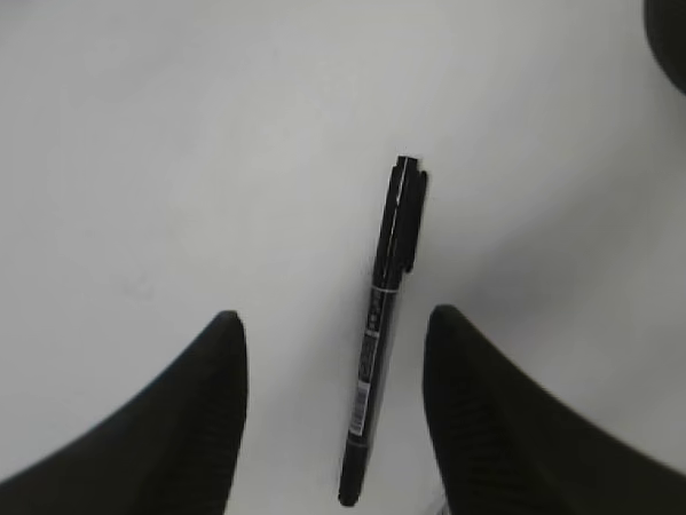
[request] How far away from the viewer does the thin black plastic pen located at 384,325 sit in metres?
[reply] 0.210 m
[request] Find the distance between the spot at 460,2 and the camera. (in metres)
[reply] 0.197 m
[request] Depth of the spot at 503,228 from the viewer in metres?
[reply] 0.207 m
[request] Checking: how far is the spot at 673,419 from my camera right now in metres?
[reply] 0.209 m
[request] Tell me the distance from the viewpoint to the spot at 252,136. (in metres)
[reply] 0.215 m
[request] What is the distance between the camera and the spot at 46,205 in metres?
[reply] 0.233 m
